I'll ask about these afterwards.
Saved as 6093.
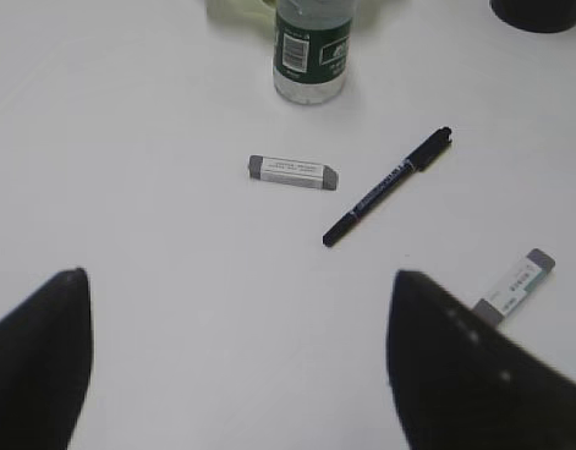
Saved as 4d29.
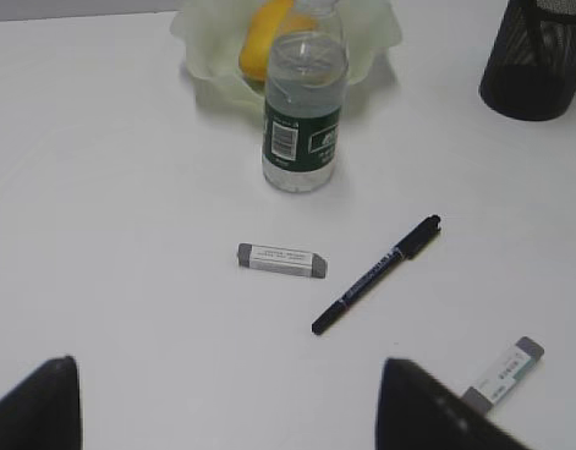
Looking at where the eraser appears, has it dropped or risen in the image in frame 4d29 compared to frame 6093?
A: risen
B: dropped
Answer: B
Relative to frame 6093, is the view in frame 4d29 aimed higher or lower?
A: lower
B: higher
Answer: B
